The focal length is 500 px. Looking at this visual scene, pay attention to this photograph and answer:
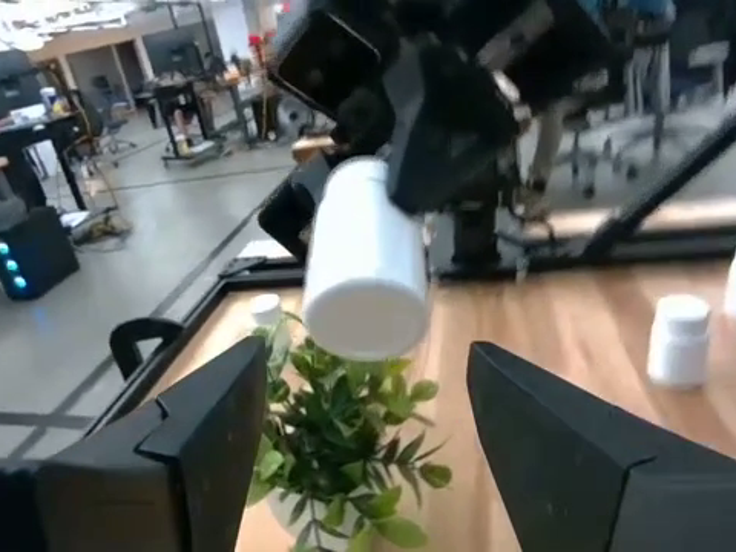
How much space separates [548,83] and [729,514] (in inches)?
7.78

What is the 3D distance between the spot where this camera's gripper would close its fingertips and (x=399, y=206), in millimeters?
80

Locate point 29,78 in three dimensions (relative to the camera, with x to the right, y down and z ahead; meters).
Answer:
(-2.559, -1.493, 3.548)

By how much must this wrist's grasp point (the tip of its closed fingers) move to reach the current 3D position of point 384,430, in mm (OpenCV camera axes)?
(8, 78, 208)

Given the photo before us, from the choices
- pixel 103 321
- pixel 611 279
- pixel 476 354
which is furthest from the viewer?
pixel 103 321

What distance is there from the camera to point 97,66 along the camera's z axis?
14.209ft

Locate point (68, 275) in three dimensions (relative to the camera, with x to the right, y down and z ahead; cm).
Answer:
(-216.2, -0.6, 340.6)

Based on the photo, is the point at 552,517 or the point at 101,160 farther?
the point at 101,160

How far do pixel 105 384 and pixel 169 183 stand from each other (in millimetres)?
3044

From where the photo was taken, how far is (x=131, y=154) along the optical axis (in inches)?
192.46

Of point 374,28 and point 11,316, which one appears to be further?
point 11,316

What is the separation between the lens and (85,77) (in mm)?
4285

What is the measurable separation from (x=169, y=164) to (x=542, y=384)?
5.486 meters

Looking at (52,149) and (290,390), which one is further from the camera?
(52,149)

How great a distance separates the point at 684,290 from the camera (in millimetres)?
561

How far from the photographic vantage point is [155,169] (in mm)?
5004

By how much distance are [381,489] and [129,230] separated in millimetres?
4280

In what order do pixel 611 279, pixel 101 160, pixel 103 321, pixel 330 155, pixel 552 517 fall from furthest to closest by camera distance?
pixel 101 160
pixel 103 321
pixel 611 279
pixel 330 155
pixel 552 517

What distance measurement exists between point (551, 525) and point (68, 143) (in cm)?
454.4

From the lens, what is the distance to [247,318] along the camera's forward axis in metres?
0.656

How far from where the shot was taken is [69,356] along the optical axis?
2.397 meters

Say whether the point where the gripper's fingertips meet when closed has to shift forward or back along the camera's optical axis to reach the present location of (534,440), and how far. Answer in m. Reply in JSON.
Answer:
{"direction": "back", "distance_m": 0.028}

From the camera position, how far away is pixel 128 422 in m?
0.065

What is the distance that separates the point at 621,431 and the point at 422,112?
159mm

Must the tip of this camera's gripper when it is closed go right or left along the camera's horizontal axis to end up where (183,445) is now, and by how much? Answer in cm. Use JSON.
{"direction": "left", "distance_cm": 2.5}

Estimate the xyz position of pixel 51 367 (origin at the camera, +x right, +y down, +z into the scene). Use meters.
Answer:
(-1.576, 0.454, 2.337)

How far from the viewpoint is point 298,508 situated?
11.64 inches
